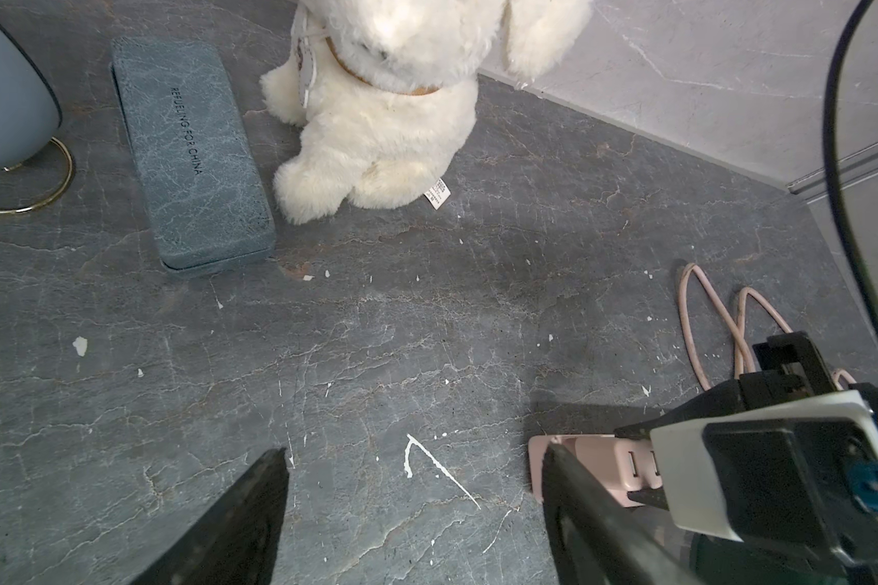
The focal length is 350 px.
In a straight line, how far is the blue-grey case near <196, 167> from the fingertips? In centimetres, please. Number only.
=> 21.9
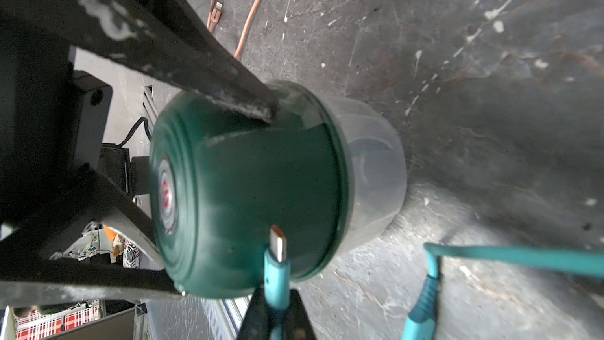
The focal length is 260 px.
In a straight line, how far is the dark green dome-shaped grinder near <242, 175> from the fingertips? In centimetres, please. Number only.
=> 4.6
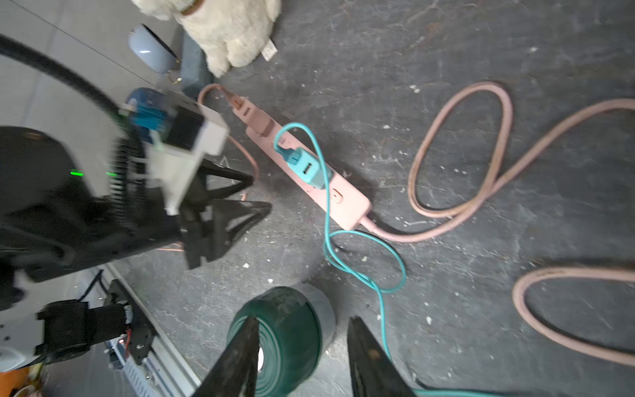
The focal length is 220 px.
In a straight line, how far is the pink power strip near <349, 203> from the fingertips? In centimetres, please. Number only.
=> 18.3
